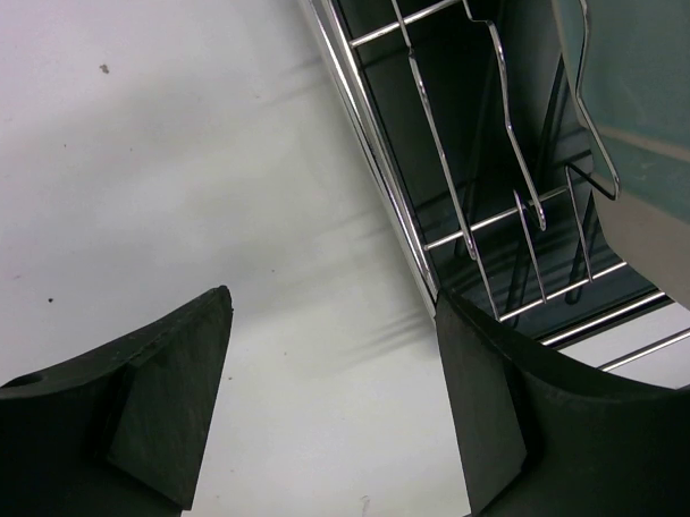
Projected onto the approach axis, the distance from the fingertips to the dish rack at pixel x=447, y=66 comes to 15 cm.
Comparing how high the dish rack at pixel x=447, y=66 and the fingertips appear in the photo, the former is higher.
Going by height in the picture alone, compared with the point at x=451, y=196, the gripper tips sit lower.
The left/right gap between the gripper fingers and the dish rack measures 6 cm right.
